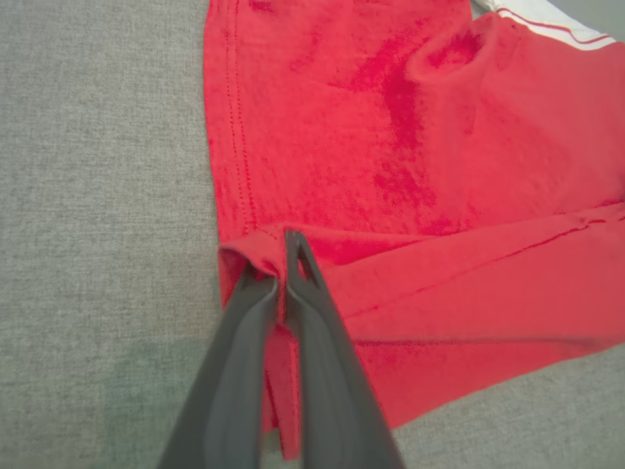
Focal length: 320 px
Of point x=198, y=204 and the garment near x=408, y=129, the one farther from the camera is the garment near x=408, y=129.
Comparing point x=133, y=97 with point x=586, y=395, the nearer to the camera is point x=133, y=97.
Point x=560, y=34 appears at a camera distance of 28.0 centimeters.
Point x=534, y=174 has a depth from the camera of 20.2 centimeters.
In camera coordinates, point x=84, y=51 has a depth of 13.4 centimeters.
In camera coordinates, point x=267, y=129 has a depth of 15.6 centimeters.
